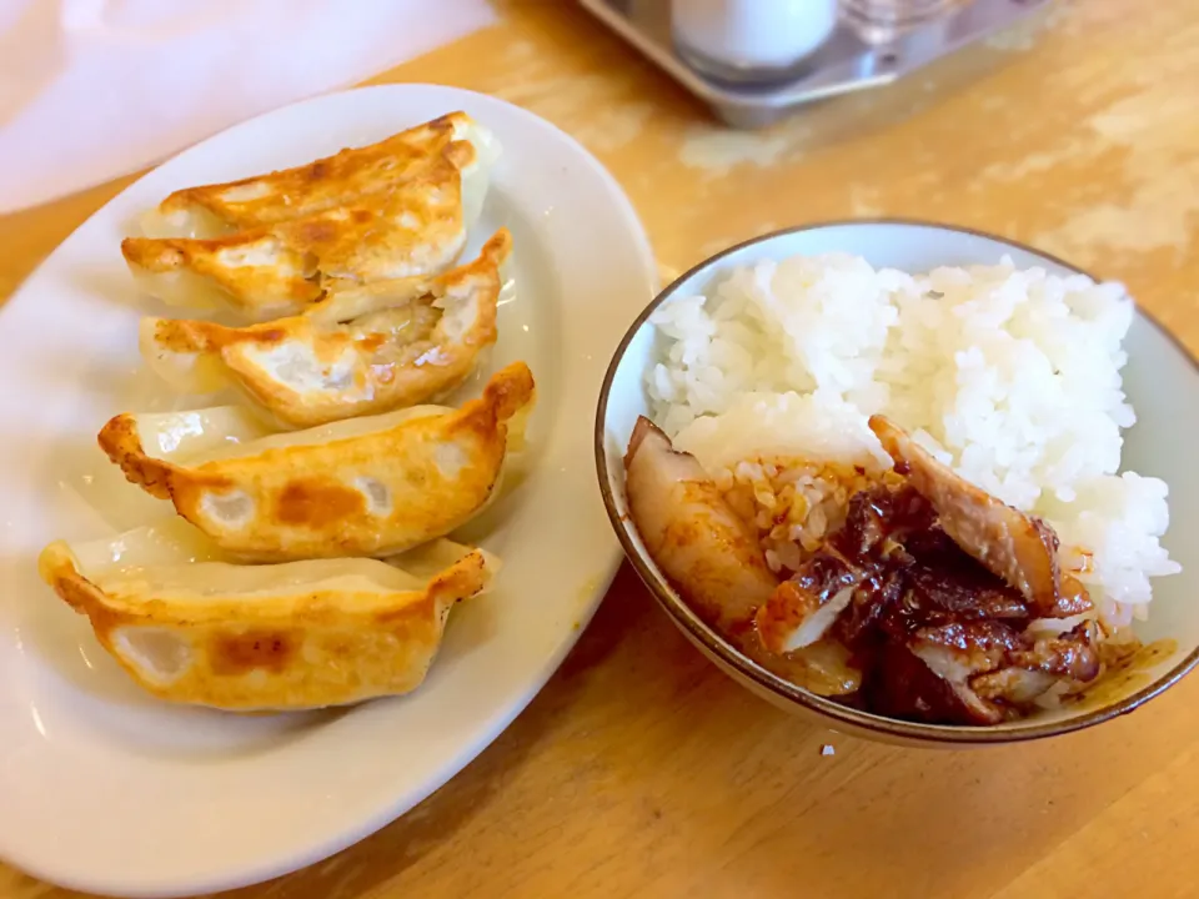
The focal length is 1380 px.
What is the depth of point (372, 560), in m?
0.290
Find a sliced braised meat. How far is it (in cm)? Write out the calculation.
Location: (986, 526)
Edges: (871, 421), (1085, 611)
Span in pixels = √((1085 - 871)² + (611 - 421)²) = 286 px
Actual span ≈ 4.9 cm
Distance from the camera = focal length · actual span / span in pixels = 1380 · 4.9 / 286 = 23.6 cm
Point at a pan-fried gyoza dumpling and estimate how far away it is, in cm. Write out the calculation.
Location: (262, 617)
Edges: (41, 576), (442, 628)
Span in pixels = √((442 - 41)² + (628 - 576)²) = 404 px
Actual span ≈ 7.9 cm
Distance from the camera = focal length · actual span / span in pixels = 1380 · 7.9 / 404 = 27.0 cm
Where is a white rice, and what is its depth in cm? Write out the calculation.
Location: (936, 385)
Edges: (658, 314), (1164, 486)
Span in pixels = √((1164 - 658)² + (486 - 314)²) = 534 px
Actual span ≈ 10.9 cm
Distance from the camera = focal length · actual span / span in pixels = 1380 · 10.9 / 534 = 28.2 cm
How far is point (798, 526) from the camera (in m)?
0.246
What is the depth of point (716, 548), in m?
0.248
